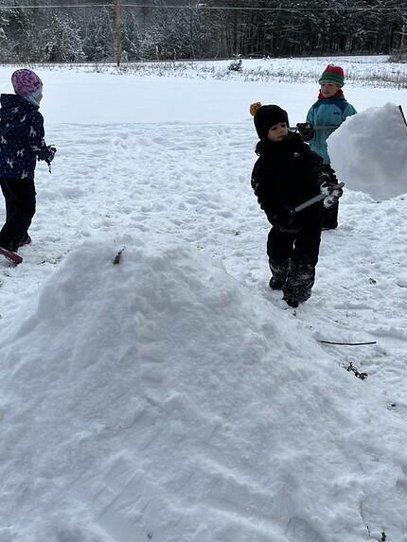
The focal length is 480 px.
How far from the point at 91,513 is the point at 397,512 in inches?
54.4

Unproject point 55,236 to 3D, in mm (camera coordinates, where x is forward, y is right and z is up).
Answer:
(5258, -1645, 390)

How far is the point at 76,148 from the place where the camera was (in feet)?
27.6

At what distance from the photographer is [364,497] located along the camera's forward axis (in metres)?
2.29

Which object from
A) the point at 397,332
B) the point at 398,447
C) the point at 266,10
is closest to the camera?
the point at 398,447

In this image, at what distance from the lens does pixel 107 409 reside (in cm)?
230

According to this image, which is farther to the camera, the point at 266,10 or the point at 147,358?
the point at 266,10

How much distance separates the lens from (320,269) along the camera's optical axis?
483 cm

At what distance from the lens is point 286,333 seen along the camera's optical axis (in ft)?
9.91

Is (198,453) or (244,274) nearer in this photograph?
(198,453)

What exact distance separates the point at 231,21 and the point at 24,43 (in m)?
24.7

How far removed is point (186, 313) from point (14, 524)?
1.25 m

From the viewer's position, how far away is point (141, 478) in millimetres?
2097

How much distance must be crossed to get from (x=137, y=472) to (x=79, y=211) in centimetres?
434

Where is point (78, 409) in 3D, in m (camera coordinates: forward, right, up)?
(2.30, -0.60, -0.66)

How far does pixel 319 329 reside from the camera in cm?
377

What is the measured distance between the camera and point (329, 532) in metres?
2.12

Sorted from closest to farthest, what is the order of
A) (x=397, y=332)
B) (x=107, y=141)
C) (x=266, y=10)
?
(x=397, y=332), (x=107, y=141), (x=266, y=10)

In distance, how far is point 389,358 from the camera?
351cm

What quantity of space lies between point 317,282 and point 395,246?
135cm

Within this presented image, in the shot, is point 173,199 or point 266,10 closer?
point 173,199

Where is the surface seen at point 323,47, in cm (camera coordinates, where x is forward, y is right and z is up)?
(4972, 1229, 2302)

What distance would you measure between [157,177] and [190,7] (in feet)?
180
